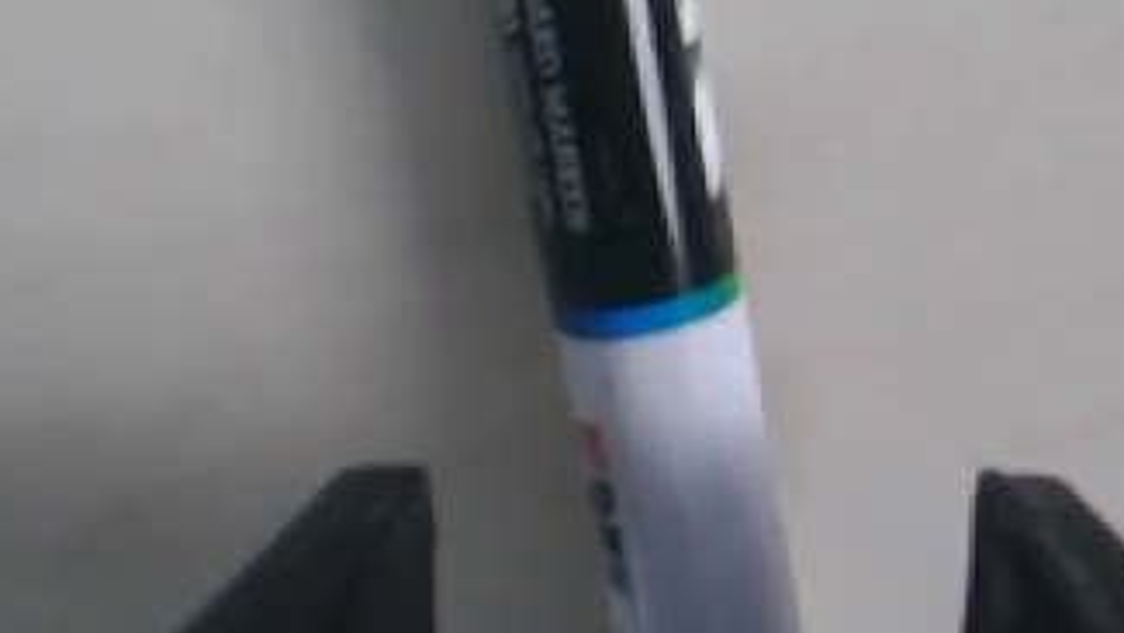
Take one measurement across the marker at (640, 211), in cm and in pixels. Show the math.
Physical size ≈ 1.4 cm
Edges: (540, 231), (724, 195)
Apparent size = sqrt((724 - 540)^2 + (231 - 195)^2) = 187 px
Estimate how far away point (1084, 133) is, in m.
0.136
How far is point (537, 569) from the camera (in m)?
0.145
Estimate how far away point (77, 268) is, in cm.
14.0
